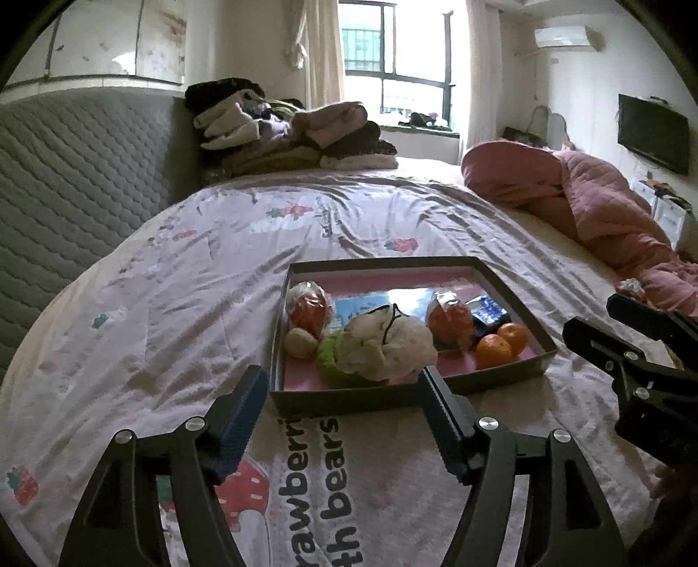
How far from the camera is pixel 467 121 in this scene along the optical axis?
2226mm

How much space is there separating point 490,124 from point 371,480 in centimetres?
332.1

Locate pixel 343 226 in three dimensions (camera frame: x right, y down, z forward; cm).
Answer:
(-0.3, -15.5, 55.6)

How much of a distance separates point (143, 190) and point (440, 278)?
978mm

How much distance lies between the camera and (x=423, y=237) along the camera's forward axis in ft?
1.737

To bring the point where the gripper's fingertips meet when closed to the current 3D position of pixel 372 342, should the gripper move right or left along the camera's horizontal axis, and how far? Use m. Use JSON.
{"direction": "right", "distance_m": 0.023}

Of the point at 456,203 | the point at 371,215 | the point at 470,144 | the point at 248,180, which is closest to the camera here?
the point at 371,215

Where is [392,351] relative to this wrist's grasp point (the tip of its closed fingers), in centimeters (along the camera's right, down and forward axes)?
(3.9, 0.7, 8.3)

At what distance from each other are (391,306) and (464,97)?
3269mm

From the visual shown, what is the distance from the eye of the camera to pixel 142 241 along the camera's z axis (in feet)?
1.774

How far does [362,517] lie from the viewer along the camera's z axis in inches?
5.79

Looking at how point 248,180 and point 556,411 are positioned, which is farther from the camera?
point 248,180

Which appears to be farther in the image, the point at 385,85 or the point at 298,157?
the point at 385,85

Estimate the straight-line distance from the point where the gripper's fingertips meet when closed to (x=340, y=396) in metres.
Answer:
0.091

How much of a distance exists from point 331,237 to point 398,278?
18.1 cm

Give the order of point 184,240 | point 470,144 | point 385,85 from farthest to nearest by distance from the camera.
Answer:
point 385,85
point 470,144
point 184,240

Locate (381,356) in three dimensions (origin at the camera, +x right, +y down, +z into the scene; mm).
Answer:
(30, 46, 213)

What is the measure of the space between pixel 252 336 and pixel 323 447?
16.0cm

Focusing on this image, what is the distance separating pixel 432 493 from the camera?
15.8 cm

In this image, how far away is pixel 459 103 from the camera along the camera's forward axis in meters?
2.393

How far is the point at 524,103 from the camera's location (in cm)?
204.2

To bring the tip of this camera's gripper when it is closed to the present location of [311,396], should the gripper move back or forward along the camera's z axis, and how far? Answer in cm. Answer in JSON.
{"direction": "forward", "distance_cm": 7.6}

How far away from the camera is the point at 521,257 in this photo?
47.2 cm

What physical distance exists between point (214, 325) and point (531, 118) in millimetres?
3768

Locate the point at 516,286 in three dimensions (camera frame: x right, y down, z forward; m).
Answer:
(0.288, -0.021, 0.387)

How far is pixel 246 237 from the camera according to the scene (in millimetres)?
519
